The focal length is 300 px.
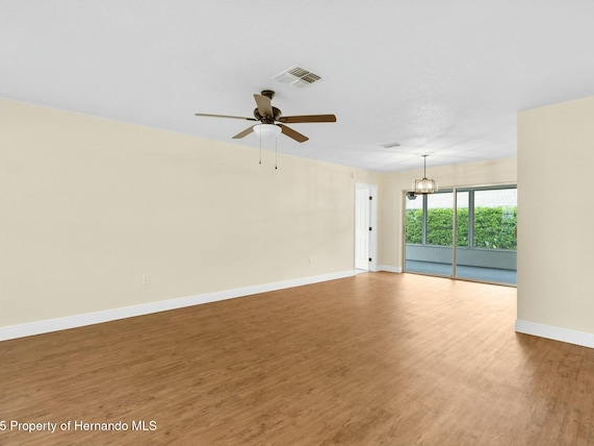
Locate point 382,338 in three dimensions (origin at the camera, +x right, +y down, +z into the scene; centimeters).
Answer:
(97, 130, 338)

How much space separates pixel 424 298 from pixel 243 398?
3933 mm

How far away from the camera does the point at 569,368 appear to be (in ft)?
8.77

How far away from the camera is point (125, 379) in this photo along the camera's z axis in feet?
8.22

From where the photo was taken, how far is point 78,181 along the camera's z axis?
3850mm

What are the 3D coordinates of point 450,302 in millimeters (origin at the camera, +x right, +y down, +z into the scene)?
(2535, 1310, 4894)

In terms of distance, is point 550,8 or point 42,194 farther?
point 42,194

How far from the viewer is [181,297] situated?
4.67 m

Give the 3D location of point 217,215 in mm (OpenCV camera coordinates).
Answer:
(-1336, -131, 5088)

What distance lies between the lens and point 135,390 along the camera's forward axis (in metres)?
2.35

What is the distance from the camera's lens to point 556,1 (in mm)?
1842

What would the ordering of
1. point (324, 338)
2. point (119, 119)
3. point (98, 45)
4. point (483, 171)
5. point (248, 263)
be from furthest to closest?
point (483, 171) > point (248, 263) > point (119, 119) > point (324, 338) > point (98, 45)

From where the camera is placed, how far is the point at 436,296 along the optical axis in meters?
5.31

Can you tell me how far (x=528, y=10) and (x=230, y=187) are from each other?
170 inches

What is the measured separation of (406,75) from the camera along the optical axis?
2.79m

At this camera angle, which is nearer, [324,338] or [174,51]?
[174,51]

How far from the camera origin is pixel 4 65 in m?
2.71

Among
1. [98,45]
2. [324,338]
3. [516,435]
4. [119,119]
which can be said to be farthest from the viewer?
[119,119]

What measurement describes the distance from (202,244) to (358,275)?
4073mm

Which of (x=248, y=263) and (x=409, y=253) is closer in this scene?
(x=248, y=263)

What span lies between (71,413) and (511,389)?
3.23m

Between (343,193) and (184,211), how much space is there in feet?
12.7

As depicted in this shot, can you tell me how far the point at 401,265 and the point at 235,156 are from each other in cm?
514
